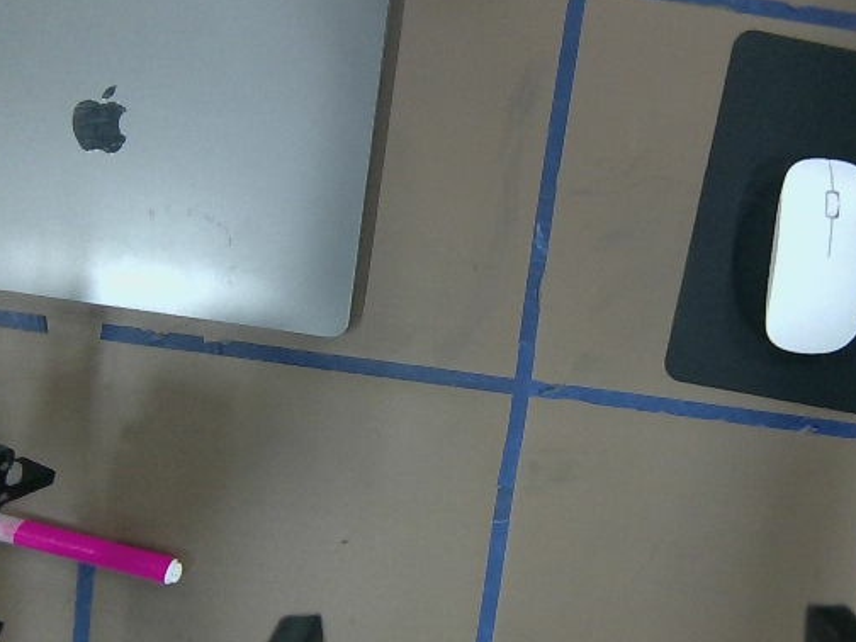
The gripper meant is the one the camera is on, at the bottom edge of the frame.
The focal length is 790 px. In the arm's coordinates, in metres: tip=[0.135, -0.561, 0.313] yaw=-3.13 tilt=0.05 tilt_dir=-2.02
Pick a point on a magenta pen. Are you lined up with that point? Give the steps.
Magenta pen: at (39, 537)
Spot straight below the gripper: (512, 414)
Error right in the image ≈ -0.282 m
Error up in the image ≈ -0.068 m
Image right, in the arm's axes = (cos(yaw), sin(yaw)) = (cos(-3.13), sin(-3.13)) = (-1.000, -0.012)
Image up, in the arm's axes = (-sin(yaw), cos(yaw)) = (0.012, -1.000)
Move = error right · image right + error up · image up = -0.282 · (-1.000, -0.012) + (-0.068) · (0.012, -1.000) = (0.281, 0.071) m
Goal = tip + move = (0.135, -0.561) + (0.281, 0.071) = (0.416, -0.490) m
Length of the move = √(0.281² + 0.071²) = 0.290 m
Lined up (within 0.02 m)? 0.290 ≥ 0.02, so no
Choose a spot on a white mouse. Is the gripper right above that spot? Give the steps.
White mouse: at (827, 211)
Spot straight below the gripper: (512, 414)
Error right in the image ≈ 0.178 m
Error up in the image ≈ 0.116 m
Image right, in the arm's axes = (cos(yaw), sin(yaw)) = (cos(-3.13), sin(-3.13)) = (-1.000, -0.012)
Image up, in the arm's axes = (-sin(yaw), cos(yaw)) = (0.012, -1.000)
Move = error right · image right + error up · image up = 0.178 · (-1.000, -0.012) + 0.116 · (0.012, -1.000) = (-0.177, -0.118) m
Goal = tip + move = (0.135, -0.561) + (-0.177, -0.118) = (-0.042, -0.679) m
Length of the move = √((-0.177)² + (-0.118)²) = 0.213 m
Lined up (within 0.02 m)? 0.213 ≥ 0.02, so no
